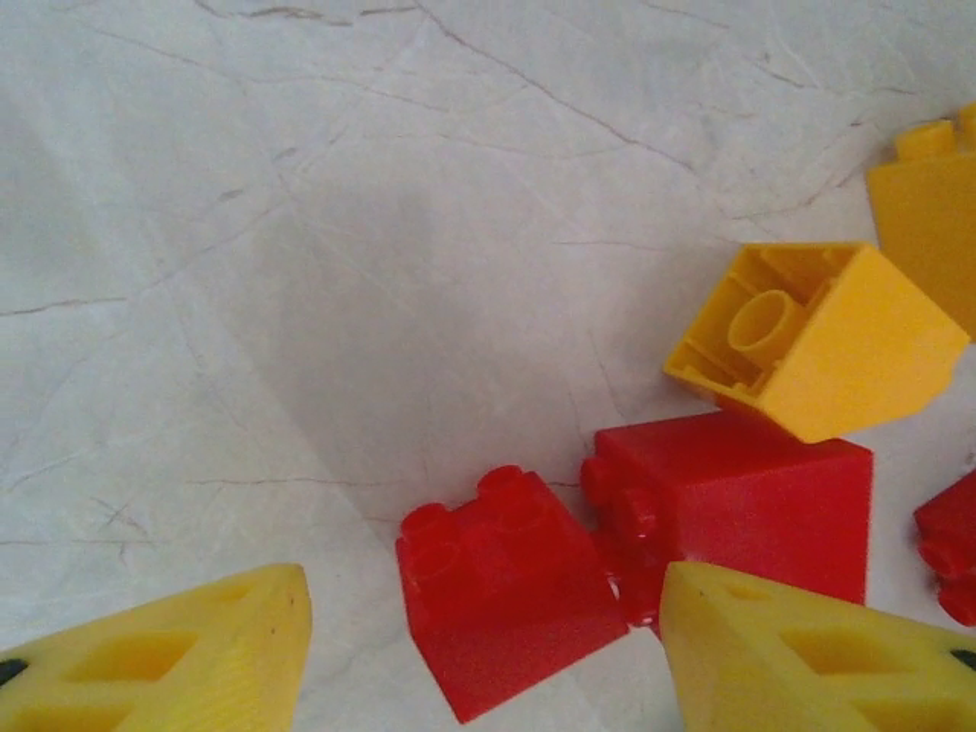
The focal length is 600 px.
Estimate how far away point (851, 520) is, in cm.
10.2
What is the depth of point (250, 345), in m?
0.107
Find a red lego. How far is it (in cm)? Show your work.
Pixel: (510, 601)
Opposite edges: (411, 630), (589, 541)
Size in pixels = sqrt((589 - 411)^2 + (630 - 541)^2) = 199 px
Actual size: about 3.1 cm
Depth = focal length * actual size / size in pixels = 600 * 3.1 / 199 = 9.3 cm
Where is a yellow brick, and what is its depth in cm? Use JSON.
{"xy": [815, 336], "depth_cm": 9.4}
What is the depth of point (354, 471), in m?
0.115
